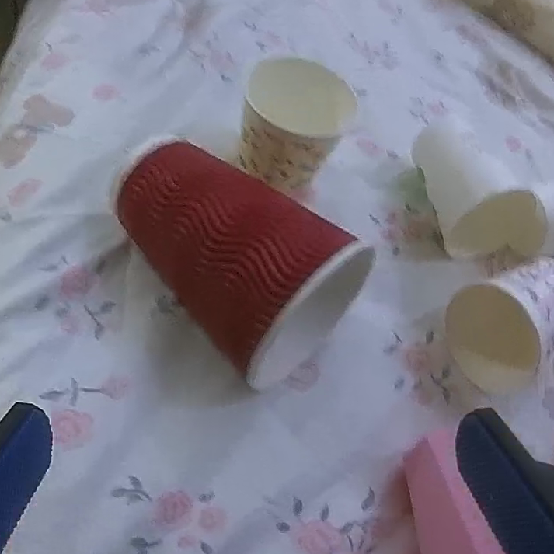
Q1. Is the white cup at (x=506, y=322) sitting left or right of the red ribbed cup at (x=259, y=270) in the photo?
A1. right

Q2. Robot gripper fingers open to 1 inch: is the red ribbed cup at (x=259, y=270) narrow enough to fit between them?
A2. no

